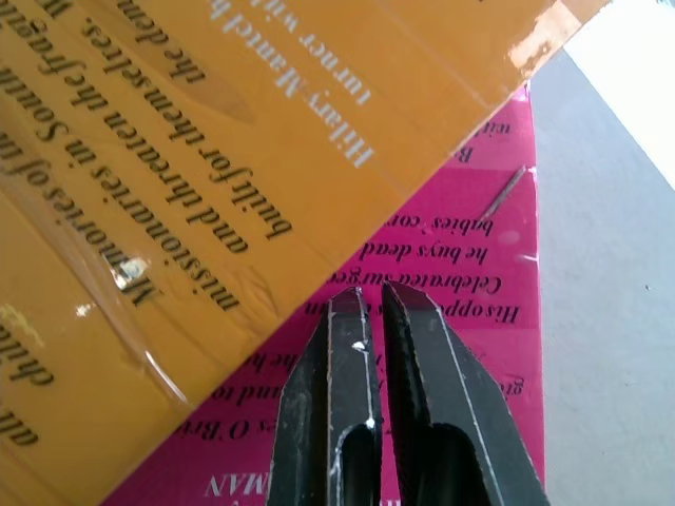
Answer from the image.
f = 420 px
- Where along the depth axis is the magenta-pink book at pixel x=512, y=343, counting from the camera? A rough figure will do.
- About 11 cm.
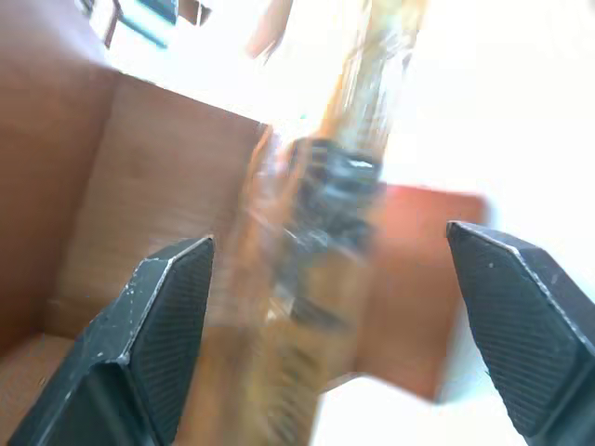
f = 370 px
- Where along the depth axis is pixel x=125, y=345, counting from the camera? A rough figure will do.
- About 6 cm.
